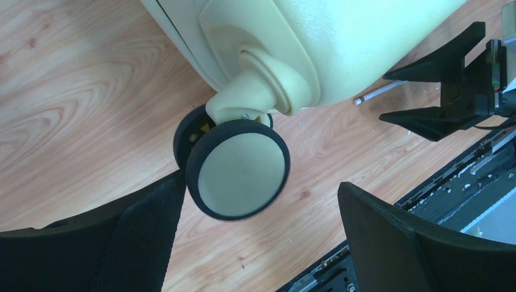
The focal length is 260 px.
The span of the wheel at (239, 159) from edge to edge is 5.3cm.
